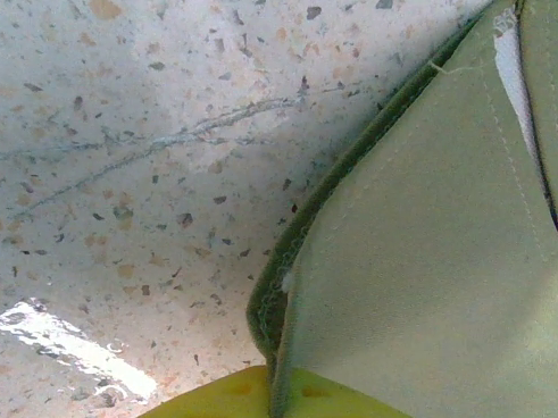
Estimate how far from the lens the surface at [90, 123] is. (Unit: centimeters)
Approx. 9 centimeters
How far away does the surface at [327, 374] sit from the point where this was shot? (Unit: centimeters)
Approx. 13 centimeters
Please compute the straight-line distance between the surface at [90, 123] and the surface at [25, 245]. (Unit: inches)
Approx. 1 inch
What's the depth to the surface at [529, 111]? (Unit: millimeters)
Approx. 138 millimeters
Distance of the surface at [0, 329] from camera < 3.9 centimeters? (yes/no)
No
